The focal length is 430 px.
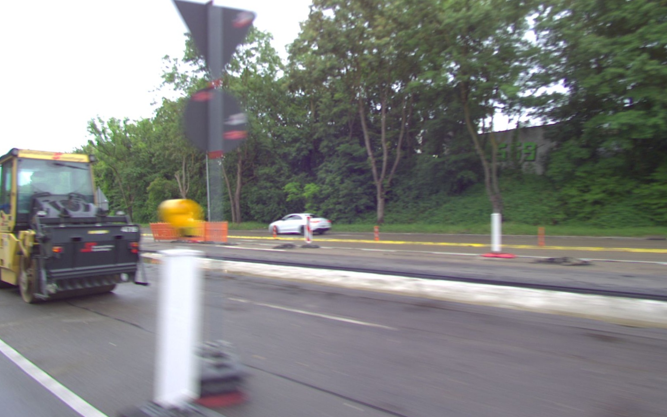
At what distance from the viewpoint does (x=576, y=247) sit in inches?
608

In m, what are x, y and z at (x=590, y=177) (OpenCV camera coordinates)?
(12.72, -1.51, 21.58)

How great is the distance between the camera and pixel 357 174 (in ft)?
115

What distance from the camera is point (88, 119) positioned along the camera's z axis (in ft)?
172

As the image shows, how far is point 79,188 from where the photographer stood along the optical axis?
929 centimetres

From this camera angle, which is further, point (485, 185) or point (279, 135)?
point (279, 135)

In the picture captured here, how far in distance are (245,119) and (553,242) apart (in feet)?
55.9

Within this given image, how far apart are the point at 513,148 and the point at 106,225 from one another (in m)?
25.2

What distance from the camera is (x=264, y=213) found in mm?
36351

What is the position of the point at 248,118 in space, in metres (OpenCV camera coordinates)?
(-0.78, -0.80, 3.94)

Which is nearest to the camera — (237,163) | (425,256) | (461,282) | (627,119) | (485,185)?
(461,282)

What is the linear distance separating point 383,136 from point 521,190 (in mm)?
8698

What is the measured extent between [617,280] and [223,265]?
33.8 feet

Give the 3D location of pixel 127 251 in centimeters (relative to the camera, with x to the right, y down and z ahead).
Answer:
(-384, 78, 793)

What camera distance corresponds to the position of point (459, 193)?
2841 centimetres

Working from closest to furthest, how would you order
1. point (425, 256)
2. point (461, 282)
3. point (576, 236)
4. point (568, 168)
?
point (461, 282), point (425, 256), point (576, 236), point (568, 168)

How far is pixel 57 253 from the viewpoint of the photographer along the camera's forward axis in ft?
23.0

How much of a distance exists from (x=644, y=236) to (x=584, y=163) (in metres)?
5.44

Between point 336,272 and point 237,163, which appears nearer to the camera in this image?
point 336,272

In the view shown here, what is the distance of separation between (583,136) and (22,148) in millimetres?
23527

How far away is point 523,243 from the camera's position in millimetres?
17783

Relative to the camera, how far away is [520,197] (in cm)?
2416
